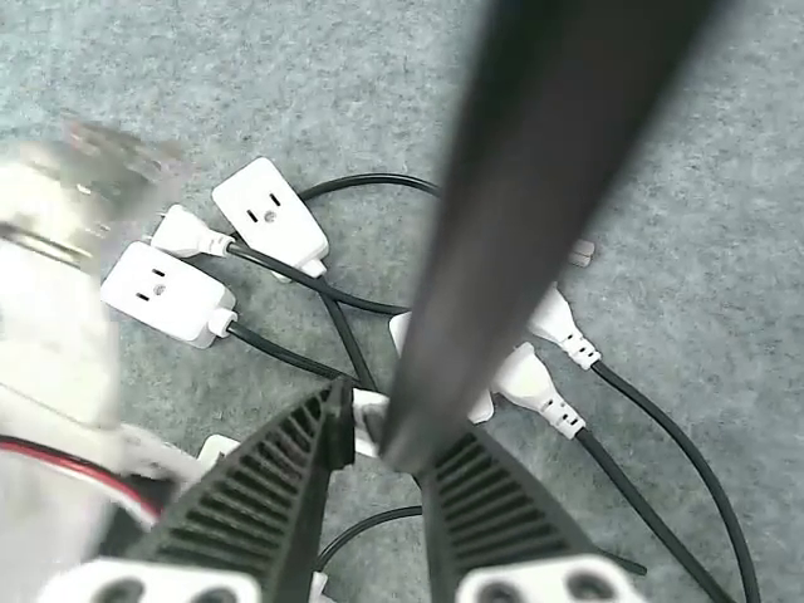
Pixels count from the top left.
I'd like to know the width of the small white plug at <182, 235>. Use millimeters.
18 mm, roughly.
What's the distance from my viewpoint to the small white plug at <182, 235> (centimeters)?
Depth: 24.9 cm.
